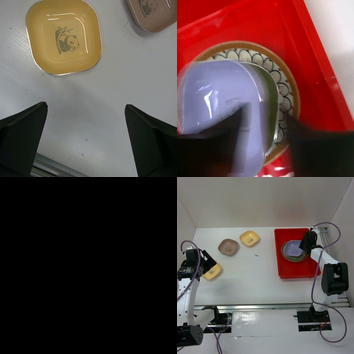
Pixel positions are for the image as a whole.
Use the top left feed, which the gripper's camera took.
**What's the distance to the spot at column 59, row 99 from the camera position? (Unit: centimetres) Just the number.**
33.3

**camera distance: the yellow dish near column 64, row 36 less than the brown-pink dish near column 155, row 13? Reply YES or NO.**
YES

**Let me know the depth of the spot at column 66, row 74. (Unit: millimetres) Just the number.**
330

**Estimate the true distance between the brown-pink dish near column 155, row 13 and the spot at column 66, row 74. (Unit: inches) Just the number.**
10.9

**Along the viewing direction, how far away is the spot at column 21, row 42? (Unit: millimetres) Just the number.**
297

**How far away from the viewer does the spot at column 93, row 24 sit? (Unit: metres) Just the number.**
0.307

